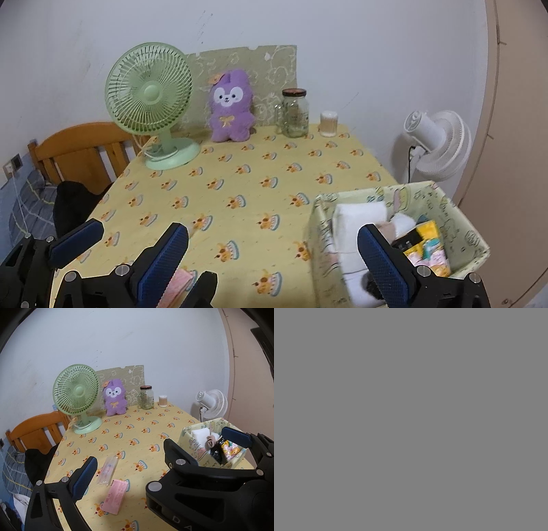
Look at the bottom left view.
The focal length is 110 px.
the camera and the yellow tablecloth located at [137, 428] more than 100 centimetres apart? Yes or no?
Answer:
No
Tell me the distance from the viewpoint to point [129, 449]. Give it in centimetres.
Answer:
35.3
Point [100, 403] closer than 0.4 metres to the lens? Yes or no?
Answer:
No
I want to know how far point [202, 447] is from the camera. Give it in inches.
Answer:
7.5
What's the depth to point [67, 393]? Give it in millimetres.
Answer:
321
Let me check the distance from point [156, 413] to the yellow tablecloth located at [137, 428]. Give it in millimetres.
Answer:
178
